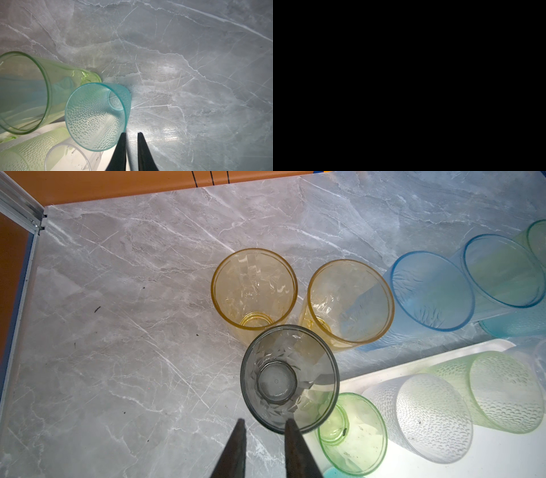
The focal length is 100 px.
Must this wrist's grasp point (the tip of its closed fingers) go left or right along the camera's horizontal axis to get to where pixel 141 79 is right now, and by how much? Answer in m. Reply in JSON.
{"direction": "right", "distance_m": 0.021}

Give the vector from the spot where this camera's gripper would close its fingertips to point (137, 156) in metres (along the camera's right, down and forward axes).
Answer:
(0.011, 0.114, 0.135)

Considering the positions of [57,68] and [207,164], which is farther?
[207,164]

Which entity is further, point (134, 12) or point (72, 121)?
point (134, 12)

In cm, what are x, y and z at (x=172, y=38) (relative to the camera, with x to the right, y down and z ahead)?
(8.5, -8.9, 20.7)

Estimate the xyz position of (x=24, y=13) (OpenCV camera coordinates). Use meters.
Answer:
(-0.294, -0.176, 0.260)

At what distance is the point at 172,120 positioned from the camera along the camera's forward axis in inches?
8.43

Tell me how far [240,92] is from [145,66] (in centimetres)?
19.6

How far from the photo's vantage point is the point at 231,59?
0.193 meters

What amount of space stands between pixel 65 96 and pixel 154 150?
8.42 inches

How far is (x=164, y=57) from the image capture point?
0.211m

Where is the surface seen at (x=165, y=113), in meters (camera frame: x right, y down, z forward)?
(0.072, 0.066, 0.216)

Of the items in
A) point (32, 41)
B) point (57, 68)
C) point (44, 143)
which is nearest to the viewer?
point (57, 68)

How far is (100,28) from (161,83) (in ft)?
0.615

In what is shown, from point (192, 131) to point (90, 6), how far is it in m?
0.358

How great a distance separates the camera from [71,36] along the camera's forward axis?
242 millimetres

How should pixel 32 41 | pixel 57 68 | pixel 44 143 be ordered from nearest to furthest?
pixel 57 68 → pixel 44 143 → pixel 32 41

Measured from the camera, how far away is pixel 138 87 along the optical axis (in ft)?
0.730

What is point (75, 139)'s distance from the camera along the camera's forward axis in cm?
12.0

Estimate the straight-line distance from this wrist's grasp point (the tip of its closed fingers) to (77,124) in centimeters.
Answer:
8.3

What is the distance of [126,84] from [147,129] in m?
0.109

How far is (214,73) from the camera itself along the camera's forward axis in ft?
0.650

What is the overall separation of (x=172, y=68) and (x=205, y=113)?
113 millimetres

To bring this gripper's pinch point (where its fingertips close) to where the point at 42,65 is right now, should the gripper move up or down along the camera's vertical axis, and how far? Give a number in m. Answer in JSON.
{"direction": "up", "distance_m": 0.067}

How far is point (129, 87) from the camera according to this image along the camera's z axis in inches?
8.88

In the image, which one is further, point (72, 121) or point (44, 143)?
point (44, 143)

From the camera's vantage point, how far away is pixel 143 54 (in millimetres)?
218
